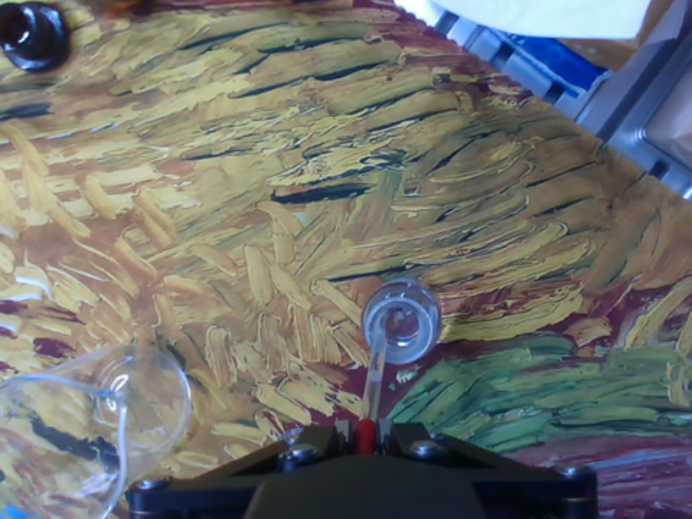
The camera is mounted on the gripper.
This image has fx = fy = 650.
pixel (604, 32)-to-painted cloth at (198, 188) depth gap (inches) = 5.5
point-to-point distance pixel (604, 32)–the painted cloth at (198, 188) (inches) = 10.1
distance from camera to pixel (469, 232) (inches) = 16.0
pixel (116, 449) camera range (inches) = 17.2
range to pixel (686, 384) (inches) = 15.6
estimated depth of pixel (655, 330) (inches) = 15.6
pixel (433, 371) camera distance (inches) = 16.3
